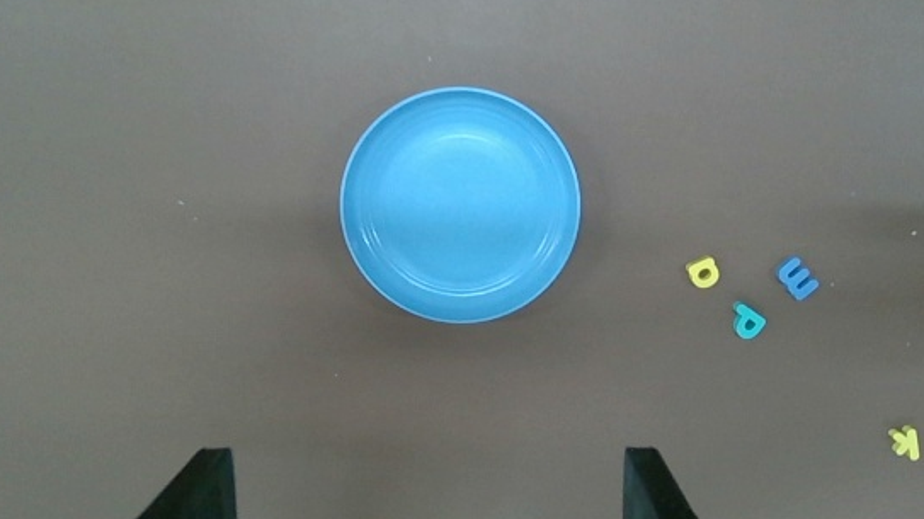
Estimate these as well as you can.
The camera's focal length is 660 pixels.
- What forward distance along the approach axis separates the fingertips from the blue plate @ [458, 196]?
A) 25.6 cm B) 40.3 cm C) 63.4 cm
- B
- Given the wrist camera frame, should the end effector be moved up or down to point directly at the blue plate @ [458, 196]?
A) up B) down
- A
